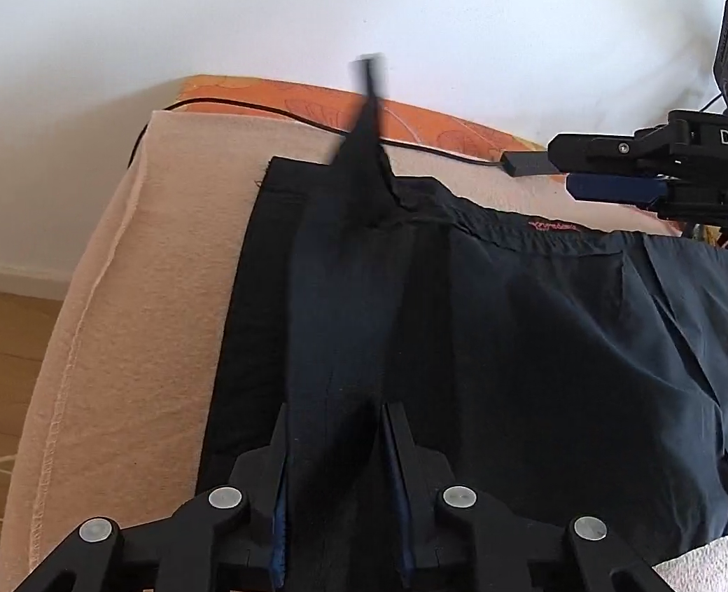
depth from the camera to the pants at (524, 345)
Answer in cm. The depth is 20 cm.
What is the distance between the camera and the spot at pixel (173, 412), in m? Around 0.13 m.
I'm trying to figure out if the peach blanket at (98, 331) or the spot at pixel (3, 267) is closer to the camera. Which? That's the peach blanket at (98, 331).
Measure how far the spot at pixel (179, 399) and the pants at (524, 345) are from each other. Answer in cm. Roughly 16 cm in a straight line.
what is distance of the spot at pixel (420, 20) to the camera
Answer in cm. I'd estimate 31 cm.
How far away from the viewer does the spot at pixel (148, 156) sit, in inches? 8 in.
